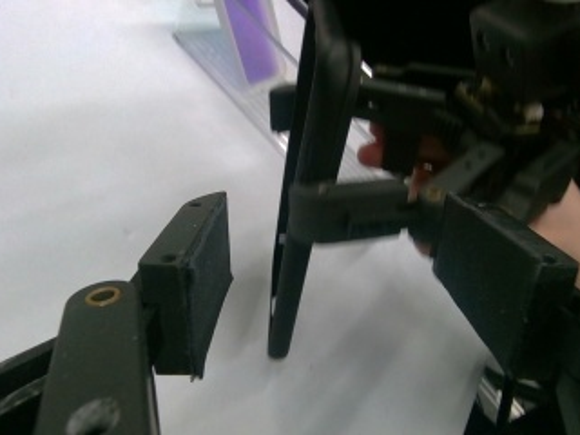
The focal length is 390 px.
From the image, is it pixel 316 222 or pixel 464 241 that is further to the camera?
pixel 316 222

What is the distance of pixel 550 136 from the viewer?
0.514 feet

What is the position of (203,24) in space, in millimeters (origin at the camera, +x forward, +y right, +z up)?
(379, -83, 187)

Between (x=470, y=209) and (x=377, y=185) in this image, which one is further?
(x=377, y=185)

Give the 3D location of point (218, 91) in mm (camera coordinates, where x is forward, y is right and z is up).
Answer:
(351, -64, 113)

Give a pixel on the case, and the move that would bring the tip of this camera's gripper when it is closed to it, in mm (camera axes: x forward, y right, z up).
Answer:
(319, 118), offset (21, -2, 40)

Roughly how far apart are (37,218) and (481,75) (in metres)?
0.23

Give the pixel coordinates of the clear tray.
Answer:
(223, 67)

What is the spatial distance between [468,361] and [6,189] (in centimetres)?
34.9

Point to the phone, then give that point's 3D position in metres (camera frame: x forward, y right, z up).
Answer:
[251,40], at (0.356, -0.035, 0.161)

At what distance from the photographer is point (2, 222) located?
201 mm

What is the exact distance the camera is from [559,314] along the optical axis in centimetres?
7.1

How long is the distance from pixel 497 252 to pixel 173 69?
0.32m

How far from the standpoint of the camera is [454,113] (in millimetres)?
180

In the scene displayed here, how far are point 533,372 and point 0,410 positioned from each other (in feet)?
0.30

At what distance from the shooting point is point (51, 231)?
0.693 feet

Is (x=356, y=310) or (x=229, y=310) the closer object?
(x=229, y=310)

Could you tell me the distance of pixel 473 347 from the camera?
1.108 ft

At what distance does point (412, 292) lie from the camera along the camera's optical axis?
0.34 meters

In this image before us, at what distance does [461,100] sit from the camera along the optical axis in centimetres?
17.6
